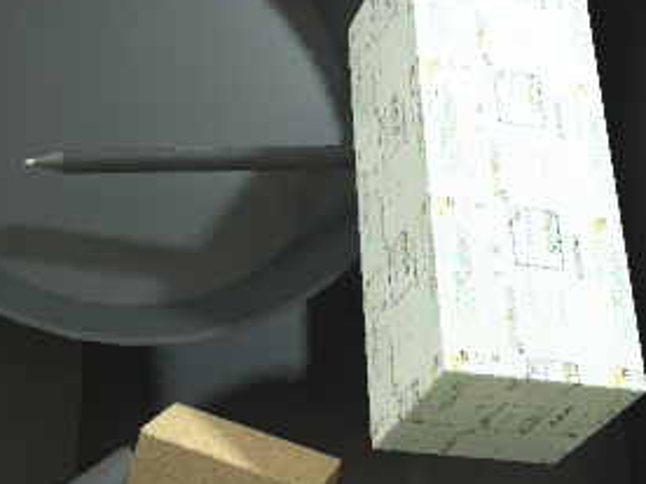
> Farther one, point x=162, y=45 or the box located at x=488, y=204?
Point x=162, y=45 lies farther out.
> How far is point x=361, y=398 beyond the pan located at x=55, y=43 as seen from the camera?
Roughly 0.093 meters.
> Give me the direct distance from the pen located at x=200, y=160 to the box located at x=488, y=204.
That's roughly 0.133 meters.
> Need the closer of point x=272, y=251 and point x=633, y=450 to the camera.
Point x=272, y=251, by the look of it.
